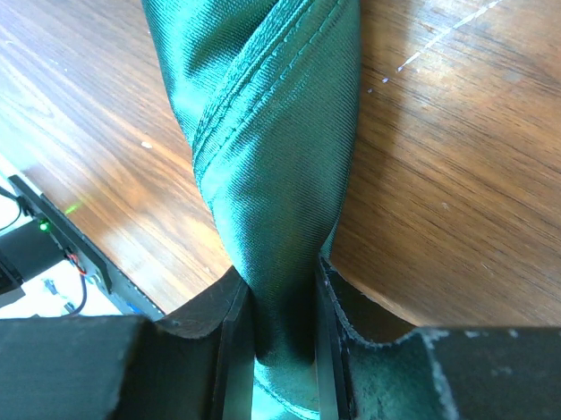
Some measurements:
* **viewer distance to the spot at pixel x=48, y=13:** 19 cm.
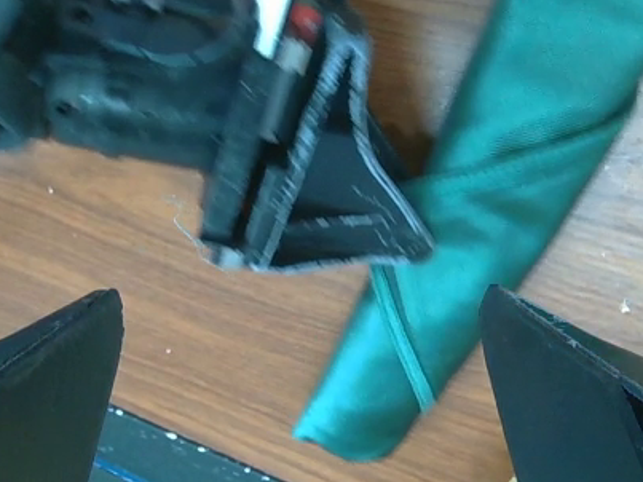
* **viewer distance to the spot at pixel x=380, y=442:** 33 cm.
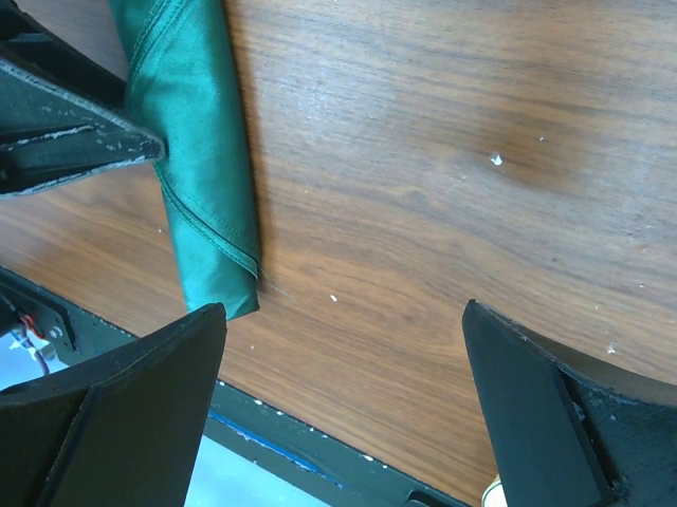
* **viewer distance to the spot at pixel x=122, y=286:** 39 cm.
